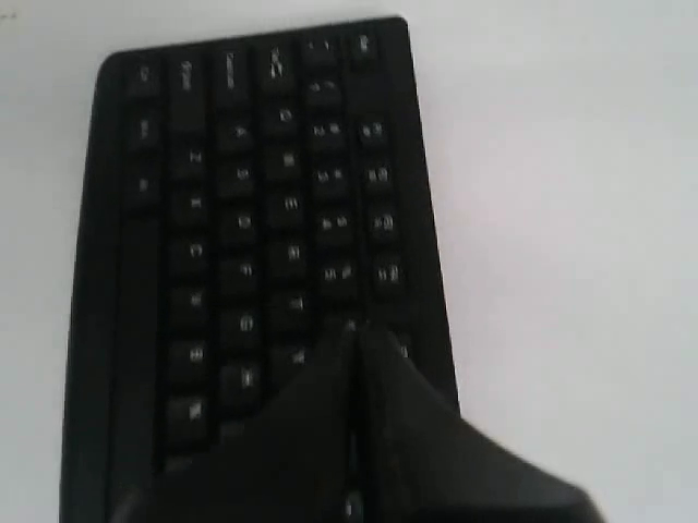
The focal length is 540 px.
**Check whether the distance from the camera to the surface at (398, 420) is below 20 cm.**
Yes.

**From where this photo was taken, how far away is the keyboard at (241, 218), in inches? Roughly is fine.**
8 in.

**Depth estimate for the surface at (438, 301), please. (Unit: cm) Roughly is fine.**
Maybe 20 cm.

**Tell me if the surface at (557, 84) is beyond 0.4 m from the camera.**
No.

